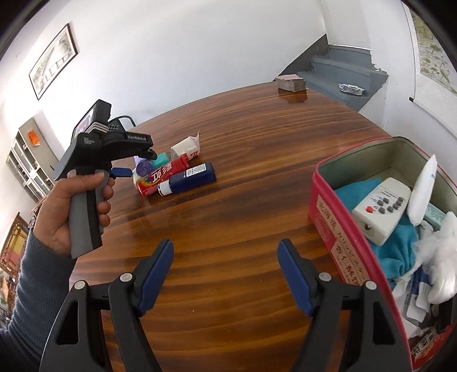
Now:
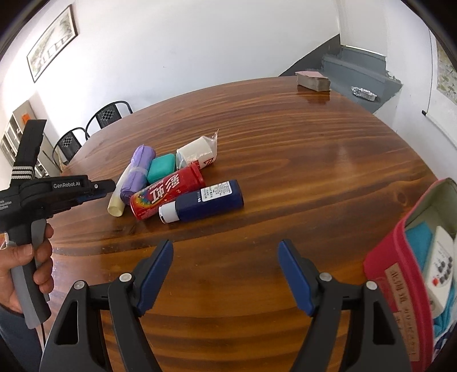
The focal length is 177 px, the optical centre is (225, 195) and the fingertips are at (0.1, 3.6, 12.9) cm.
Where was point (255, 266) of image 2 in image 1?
[221, 215]
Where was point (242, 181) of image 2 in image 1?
[217, 164]
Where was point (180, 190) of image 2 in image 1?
[172, 172]
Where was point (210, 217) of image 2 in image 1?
[193, 188]
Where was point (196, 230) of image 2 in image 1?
[184, 198]
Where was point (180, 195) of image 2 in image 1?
[172, 175]
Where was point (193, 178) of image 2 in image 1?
[182, 165]
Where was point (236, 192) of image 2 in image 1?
[209, 169]
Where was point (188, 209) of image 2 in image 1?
[177, 182]
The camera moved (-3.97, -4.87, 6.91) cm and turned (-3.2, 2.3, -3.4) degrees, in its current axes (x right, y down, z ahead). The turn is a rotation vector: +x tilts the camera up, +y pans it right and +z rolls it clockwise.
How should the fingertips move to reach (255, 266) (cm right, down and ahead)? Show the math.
Same point in image 1: (221, 215)
Lens distortion: too large to triangulate
Depth by eye ≈ 13.9 cm
Right of the camera ≈ 2.6 cm
Down from the camera ≈ 5.9 cm
Offset = (right, down, depth) - fingertips = (2.6, 5.9, 13.9) - (0.1, 3.6, 12.9) = (2.5, 2.3, 1.0) cm
Between the fingers? no
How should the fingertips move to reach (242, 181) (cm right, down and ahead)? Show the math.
Same point in image 1: (217, 164)
Lens distortion: small
With the camera's turn undone = (217, 164) rotated by (3.2, -2.3, 3.4) degrees = (212, 153)
Disparity in x = 212 - 242 = -30 px
Pixels from centre = 212 - 225 = -13 px
Depth = (focal length × move right - pixels from centre × move ahead) / disparity = (177 × (-3.97) - (-13) × 6.91) / (-30) = (-702.69 - (-89.83)) / (-30) = -612.86 / (-30) = 20.4 cm
Right of the camera = (x - centre x) × depth / focal length = (242 - 225) × 20.4 / 177 = 2.0 cm
Down from the camera = (y - centre y) × depth / focal length = (181 - 195) × 20.4 / 177 = -1.6 cm
Offset = (right, down, depth) - fingertips = (2.0, -1.6, 20.4) - (0.1, 3.6, 12.9) = (1.9, -5.2, 7.5) cm
Between the fingers? no
